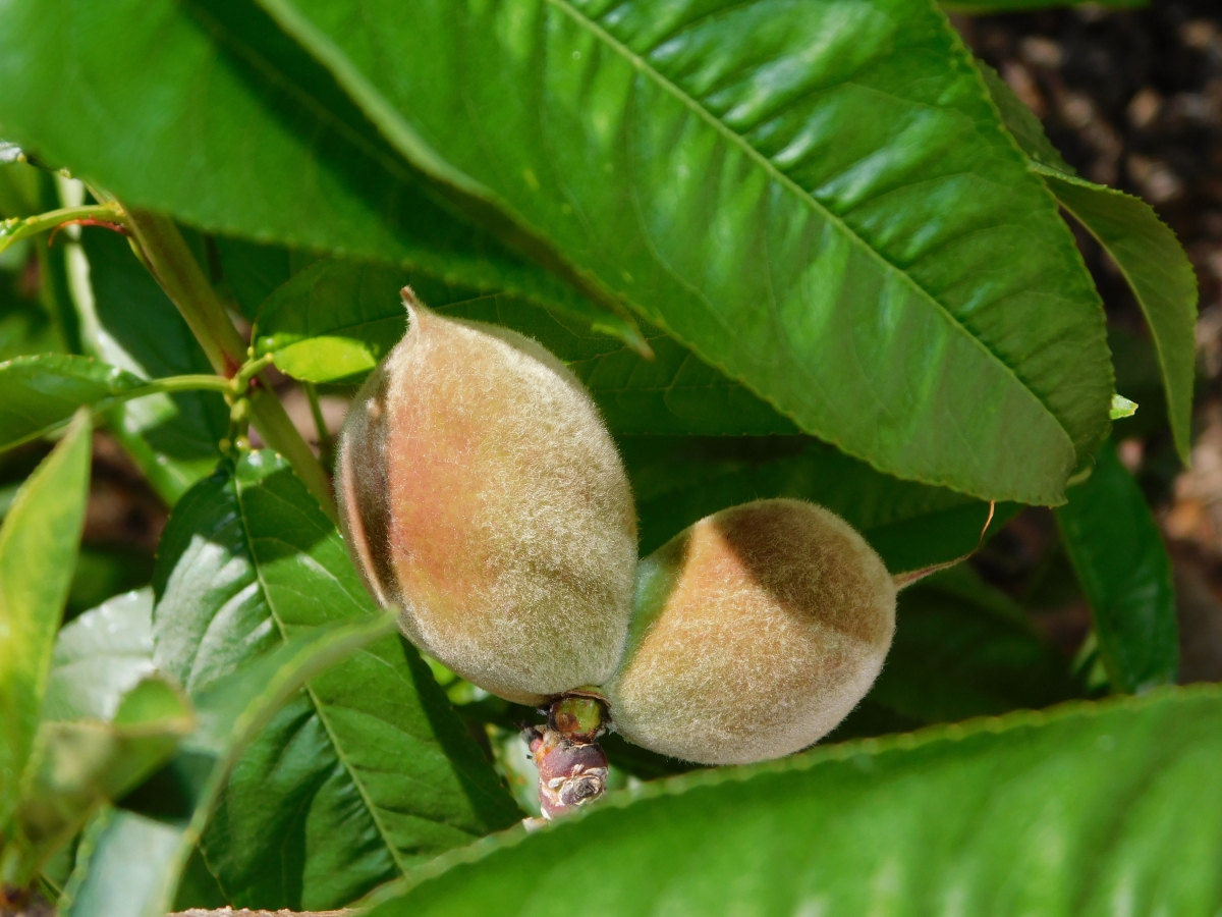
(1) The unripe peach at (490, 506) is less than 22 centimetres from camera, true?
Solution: Yes.
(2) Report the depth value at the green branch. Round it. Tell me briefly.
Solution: 19 centimetres, roughly.
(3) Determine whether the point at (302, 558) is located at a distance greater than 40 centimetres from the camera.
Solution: No.
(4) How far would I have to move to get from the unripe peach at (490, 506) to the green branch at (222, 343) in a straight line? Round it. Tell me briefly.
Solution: Roughly 5 centimetres in a straight line.
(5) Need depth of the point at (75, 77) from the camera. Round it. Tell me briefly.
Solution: I'd say 14 centimetres.
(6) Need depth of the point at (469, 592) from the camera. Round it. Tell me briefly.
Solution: Close to 16 centimetres.
